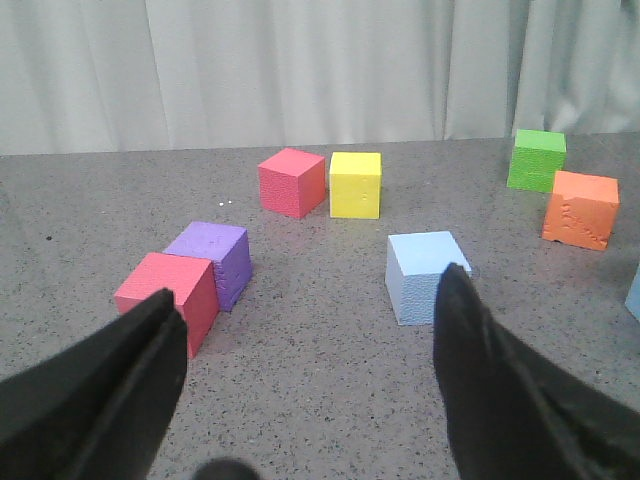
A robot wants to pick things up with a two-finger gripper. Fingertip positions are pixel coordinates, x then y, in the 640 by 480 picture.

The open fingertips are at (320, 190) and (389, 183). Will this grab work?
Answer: Yes

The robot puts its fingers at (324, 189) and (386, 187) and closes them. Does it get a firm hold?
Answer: Yes

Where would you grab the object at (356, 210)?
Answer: [[322, 184], [388, 185]]

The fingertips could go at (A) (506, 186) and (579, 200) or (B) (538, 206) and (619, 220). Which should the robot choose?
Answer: B

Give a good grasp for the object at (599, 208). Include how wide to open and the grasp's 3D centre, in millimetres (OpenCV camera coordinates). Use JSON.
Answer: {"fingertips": [[537, 202], [621, 217]], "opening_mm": 84, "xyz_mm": [285, -9, 547]}

